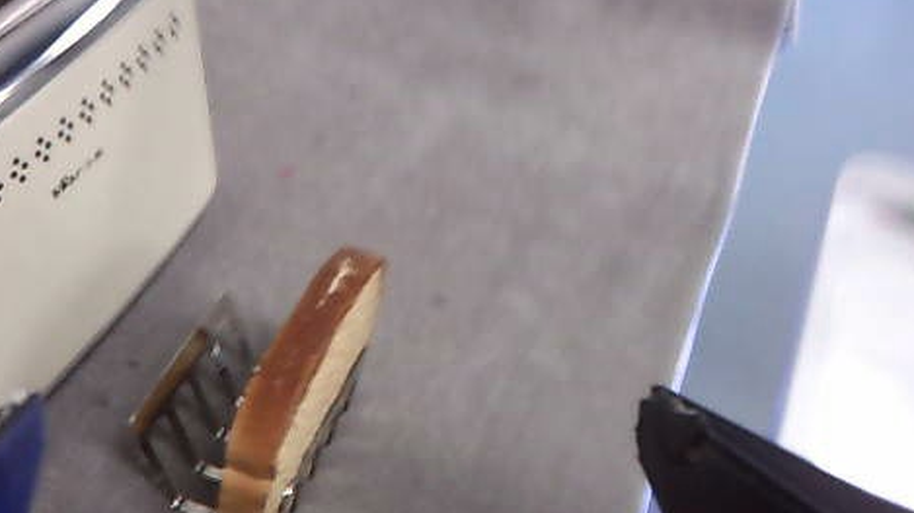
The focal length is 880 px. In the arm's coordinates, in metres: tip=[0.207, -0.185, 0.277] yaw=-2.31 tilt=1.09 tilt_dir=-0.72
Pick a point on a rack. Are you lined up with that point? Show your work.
Rack: at (186, 408)
Going straight down, the gripper lands: below the picture
Gap right in the picture ≈ -0.091 m
Gap up in the picture ≈ 0.163 m
Picture right, in the arm's axes = (cos(yaw), sin(yaw)) = (cos(-2.31), sin(-2.31)) = (-0.674, -0.739)
Picture up, in the arm's axes = (-sin(yaw), cos(yaw)) = (0.739, -0.674)
Move = gap right · picture right + gap up · picture up = -0.091 · (-0.674, -0.739) + 0.163 · (0.739, -0.674) = (0.182, -0.043) m
Goal = tip + move = (0.207, -0.185) + (0.182, -0.043) = (0.389, -0.228) m
Distance to move = √(0.182² + (-0.043)²) = 0.187 m
Lined up (within 0.02 m)? 0.187 ≥ 0.02, so no
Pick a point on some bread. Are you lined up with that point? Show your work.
Bread: at (291, 408)
Going straight down, the gripper lands: below the picture
Gap right in the picture ≈ -0.022 m
Gap up in the picture ≈ 0.075 m
Picture right, in the arm's axes = (cos(yaw), sin(yaw)) = (cos(-2.31), sin(-2.31)) = (-0.674, -0.739)
Picture up, in the arm's axes = (-sin(yaw), cos(yaw)) = (0.739, -0.674)
Move = gap right · picture right + gap up · picture up = -0.022 · (-0.674, -0.739) + 0.075 · (0.739, -0.674) = (0.070, -0.034) m
Goal = tip + move = (0.207, -0.185) + (0.070, -0.034) = (0.277, -0.219) m
Distance to move = √(0.070² + (-0.034)²) = 0.078 m
Lined up (within 0.02 m)? 0.078 ≥ 0.02, so no
